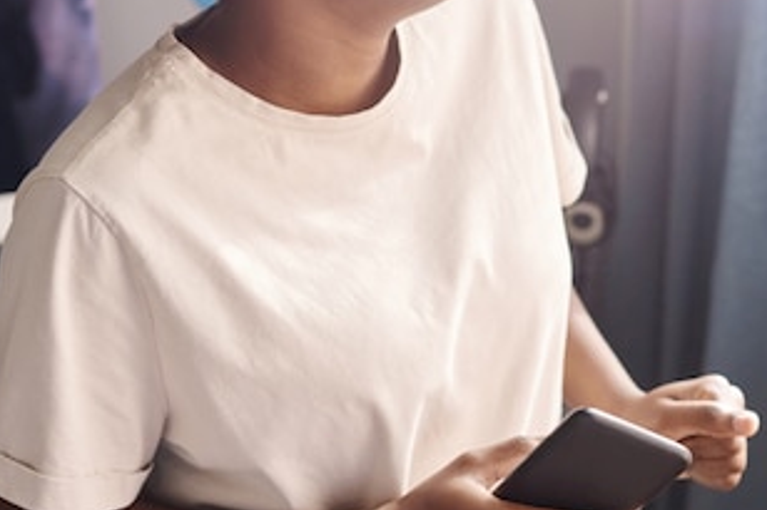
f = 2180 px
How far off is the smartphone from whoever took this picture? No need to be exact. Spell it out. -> Four feet.
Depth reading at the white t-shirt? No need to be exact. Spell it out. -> Four feet.
